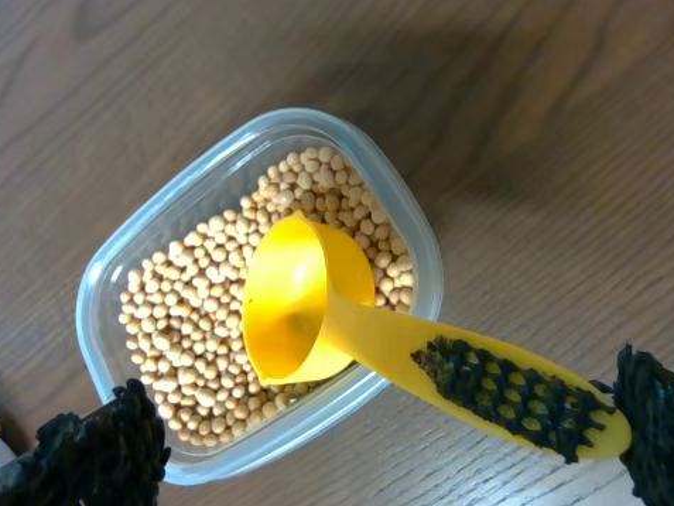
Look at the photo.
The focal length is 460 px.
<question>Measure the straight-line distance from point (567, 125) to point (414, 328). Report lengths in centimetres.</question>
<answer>Approximately 14.4 centimetres</answer>
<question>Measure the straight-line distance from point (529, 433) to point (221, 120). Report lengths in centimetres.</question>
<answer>Approximately 25.1 centimetres</answer>
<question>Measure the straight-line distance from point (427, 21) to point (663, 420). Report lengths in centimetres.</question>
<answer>Approximately 22.9 centimetres</answer>
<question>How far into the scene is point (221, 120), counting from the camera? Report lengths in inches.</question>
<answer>Approximately 11.3 inches</answer>
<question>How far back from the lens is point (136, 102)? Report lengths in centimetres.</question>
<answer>Approximately 31.4 centimetres</answer>
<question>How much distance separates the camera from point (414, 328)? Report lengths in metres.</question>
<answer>Approximately 0.135 metres</answer>
